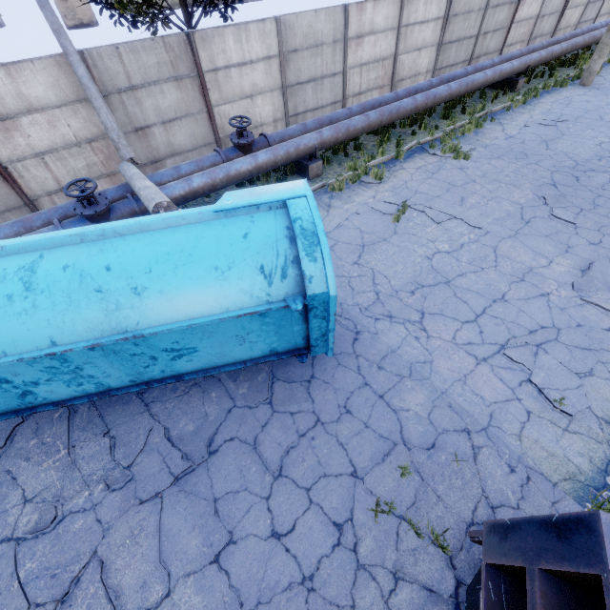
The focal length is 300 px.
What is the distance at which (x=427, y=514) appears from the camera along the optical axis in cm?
394

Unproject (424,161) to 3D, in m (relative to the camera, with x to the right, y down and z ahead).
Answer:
(4.11, -4.93, 10.48)

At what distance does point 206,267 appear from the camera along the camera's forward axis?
3682mm

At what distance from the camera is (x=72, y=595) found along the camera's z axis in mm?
3619

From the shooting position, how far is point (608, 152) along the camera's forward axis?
10.1m

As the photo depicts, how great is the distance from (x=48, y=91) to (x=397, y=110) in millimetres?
10189

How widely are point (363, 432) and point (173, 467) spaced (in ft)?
9.33

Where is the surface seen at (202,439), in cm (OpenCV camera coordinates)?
(-158, 208, 471)

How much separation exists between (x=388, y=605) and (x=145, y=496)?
11.0 feet

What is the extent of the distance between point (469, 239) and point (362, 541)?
681cm

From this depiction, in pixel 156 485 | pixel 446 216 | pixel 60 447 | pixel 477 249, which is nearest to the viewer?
pixel 156 485

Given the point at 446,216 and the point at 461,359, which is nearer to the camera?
the point at 461,359

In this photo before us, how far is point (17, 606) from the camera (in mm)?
3531

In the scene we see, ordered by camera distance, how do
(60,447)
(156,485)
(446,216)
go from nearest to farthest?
(156,485), (60,447), (446,216)

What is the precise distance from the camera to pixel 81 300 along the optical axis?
3547 millimetres

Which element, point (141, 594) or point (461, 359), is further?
point (461, 359)

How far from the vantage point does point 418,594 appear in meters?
3.47

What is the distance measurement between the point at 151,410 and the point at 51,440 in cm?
155

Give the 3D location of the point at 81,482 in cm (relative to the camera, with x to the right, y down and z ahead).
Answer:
(-325, 259, 444)

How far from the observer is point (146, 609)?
3525 mm

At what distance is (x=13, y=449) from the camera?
190 inches

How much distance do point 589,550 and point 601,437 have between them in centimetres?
343
